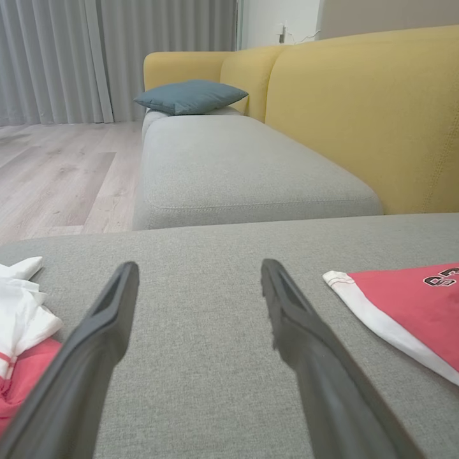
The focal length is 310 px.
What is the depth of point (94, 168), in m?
2.00
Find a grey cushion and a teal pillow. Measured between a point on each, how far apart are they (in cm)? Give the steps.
Grey cushion: pixel (231, 173), depth ≈ 73.8 cm
Teal pillow: pixel (196, 96), depth ≈ 164.0 cm
Difference in the image plane ≈ 61.7 cm
Depth difference = 164.0 - 73.8 = 90.2 cm
Total distance = sqrt(difference in the image plane^2 + depth difference^2) = sqrt(61.7^2 + 90.2^2) = 109.3 cm
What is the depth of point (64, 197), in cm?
157.1
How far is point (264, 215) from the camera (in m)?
0.66
